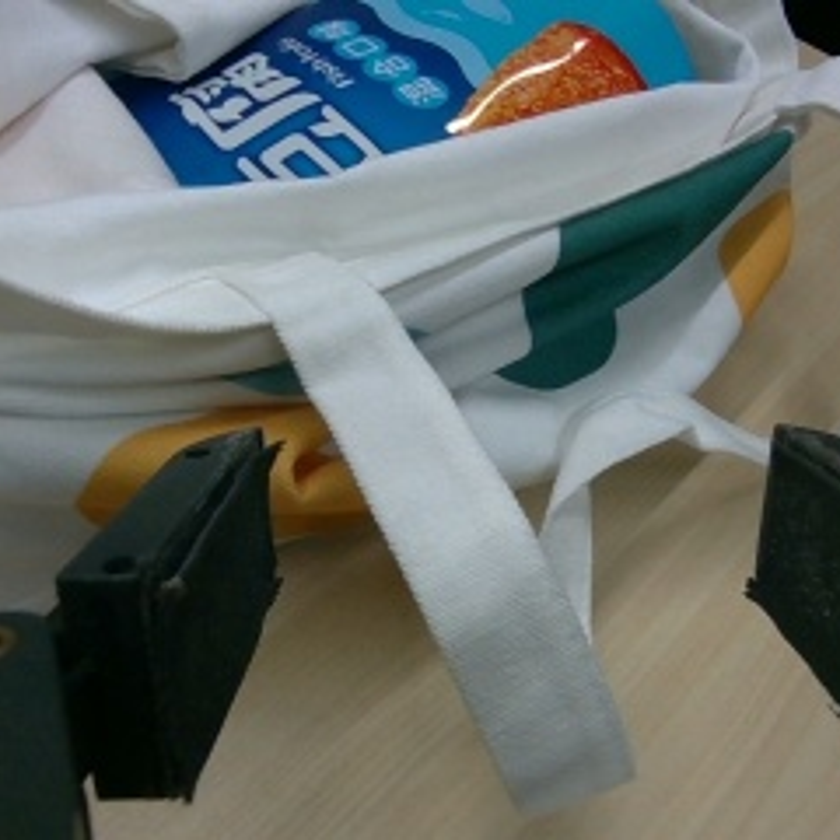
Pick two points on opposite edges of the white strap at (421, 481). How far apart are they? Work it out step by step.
Real size ≈ 12.2 cm
Edges: (301, 262), (593, 793)
Size in pixels = √((593 − 301)² + (793 − 262)²) = 606 px
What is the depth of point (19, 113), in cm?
20.6
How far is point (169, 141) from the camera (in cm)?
22.2
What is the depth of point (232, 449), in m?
0.094
